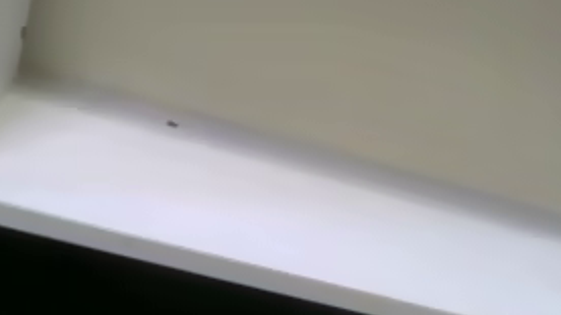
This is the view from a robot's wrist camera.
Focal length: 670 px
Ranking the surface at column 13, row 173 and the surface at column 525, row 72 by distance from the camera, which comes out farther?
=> The surface at column 525, row 72
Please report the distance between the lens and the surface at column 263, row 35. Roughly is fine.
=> 51 centimeters
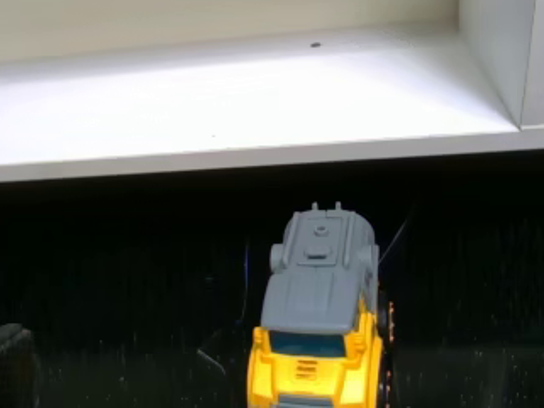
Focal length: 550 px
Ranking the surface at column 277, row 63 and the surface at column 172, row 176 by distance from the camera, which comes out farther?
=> The surface at column 172, row 176
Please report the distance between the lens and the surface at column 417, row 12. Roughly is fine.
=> 45 centimeters
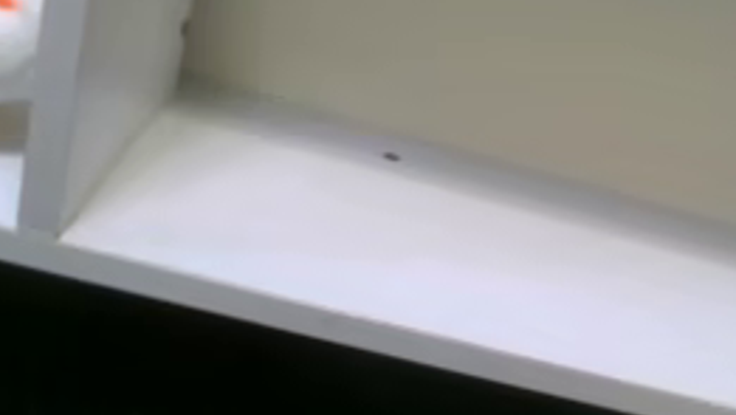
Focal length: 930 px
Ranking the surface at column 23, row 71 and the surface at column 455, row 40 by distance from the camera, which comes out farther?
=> The surface at column 455, row 40
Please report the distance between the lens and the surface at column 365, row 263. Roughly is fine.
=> 36 centimeters
